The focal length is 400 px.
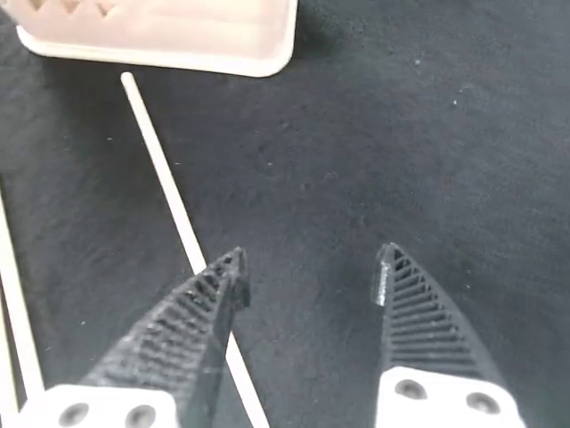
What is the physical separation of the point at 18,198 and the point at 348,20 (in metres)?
0.191

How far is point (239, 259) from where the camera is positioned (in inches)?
4.90

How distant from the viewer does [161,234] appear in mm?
189

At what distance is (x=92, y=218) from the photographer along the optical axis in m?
0.190

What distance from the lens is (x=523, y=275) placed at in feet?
0.612

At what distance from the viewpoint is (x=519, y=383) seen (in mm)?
174

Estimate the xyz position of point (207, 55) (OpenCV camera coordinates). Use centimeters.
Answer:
(-3.7, -7.8, 20.9)

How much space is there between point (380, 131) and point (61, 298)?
16.9cm

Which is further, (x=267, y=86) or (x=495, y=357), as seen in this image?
(x=267, y=86)

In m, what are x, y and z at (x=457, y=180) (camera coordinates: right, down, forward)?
(0.087, -0.013, 0.198)

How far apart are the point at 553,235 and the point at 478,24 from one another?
0.120 m

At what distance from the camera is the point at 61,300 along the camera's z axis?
18.0cm

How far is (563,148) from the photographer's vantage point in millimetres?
204

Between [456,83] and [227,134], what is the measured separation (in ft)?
0.401

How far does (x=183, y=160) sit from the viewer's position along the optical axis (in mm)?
199

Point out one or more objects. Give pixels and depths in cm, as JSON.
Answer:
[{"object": "basket", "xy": [178, 45], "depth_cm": 20.4}, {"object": "lone chopstick", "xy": [160, 169], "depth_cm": 19.7}]

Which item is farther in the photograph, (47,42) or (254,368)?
(47,42)
